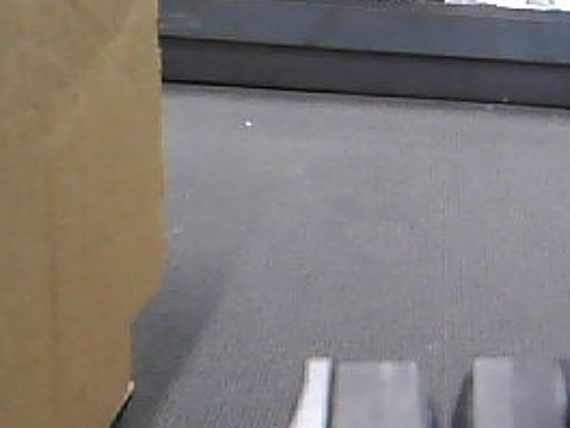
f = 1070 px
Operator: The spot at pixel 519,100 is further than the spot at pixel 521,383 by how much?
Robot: 836 mm.
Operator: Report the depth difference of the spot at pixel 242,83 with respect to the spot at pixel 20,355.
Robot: 650 mm.
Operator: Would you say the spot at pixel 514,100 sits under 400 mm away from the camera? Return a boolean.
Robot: False
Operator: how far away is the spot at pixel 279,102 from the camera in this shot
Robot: 930 mm.
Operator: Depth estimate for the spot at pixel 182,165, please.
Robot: 772 mm.
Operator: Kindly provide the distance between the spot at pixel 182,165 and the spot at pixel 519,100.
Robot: 333 mm.
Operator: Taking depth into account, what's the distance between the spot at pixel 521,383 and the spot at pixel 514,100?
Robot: 864 mm.
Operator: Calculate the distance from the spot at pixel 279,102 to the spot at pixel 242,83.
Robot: 58 mm.
